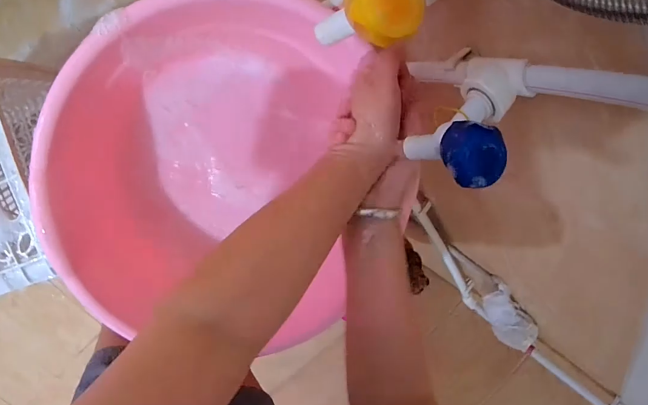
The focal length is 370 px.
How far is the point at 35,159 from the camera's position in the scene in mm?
257

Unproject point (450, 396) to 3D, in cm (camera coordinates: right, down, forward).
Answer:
(47.8, 67.4, 114.1)

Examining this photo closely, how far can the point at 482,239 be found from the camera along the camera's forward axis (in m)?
0.69

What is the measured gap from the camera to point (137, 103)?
1.323 ft

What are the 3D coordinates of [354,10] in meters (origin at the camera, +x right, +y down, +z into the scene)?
(0.019, -0.094, 0.167)

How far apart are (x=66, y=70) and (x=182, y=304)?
8.97 inches

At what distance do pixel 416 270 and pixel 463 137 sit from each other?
2.257 feet

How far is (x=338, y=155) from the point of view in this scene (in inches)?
11.47

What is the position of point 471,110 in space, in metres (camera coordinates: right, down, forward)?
(0.110, -0.065, 0.252)

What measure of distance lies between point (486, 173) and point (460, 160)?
0.060 ft

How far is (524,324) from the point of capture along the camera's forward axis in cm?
69.7

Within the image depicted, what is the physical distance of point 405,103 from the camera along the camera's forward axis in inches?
12.30

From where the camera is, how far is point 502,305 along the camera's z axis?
0.71 metres

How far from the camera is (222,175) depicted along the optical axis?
484mm

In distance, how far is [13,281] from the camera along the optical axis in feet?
1.30
